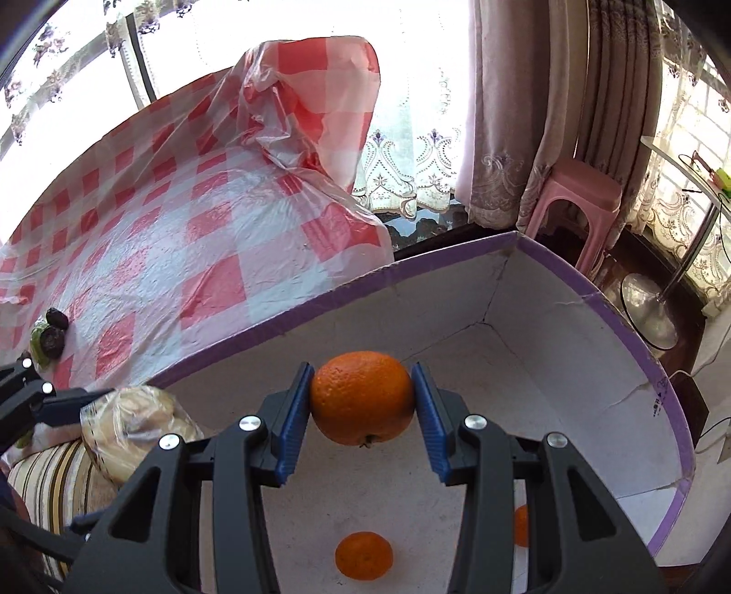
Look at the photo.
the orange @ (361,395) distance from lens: 10 centimeters.
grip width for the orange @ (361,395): 4 centimeters.
